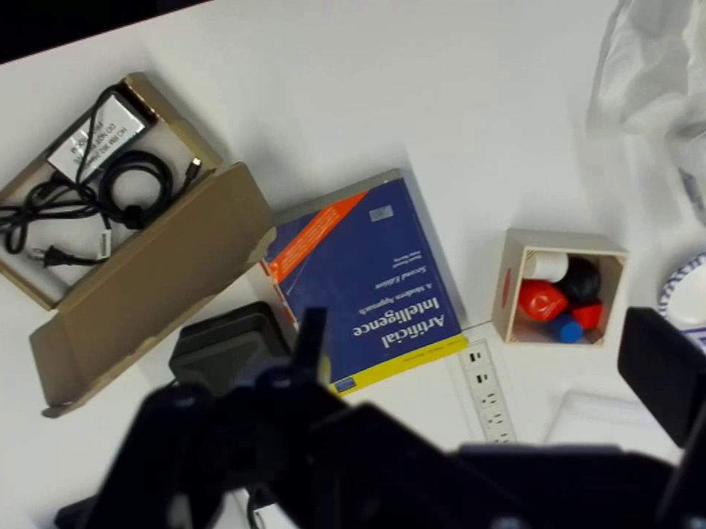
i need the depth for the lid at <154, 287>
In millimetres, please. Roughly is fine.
561 millimetres.
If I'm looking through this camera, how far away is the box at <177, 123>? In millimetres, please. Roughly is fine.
567 millimetres.
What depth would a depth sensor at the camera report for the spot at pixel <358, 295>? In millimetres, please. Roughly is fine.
648 millimetres.
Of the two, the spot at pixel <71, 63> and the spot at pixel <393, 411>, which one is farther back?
The spot at pixel <393, 411>.
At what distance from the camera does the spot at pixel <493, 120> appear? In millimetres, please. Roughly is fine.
619 millimetres.
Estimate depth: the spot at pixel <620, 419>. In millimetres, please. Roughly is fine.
792 millimetres.
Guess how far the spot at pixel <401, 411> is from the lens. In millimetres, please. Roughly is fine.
766 millimetres.
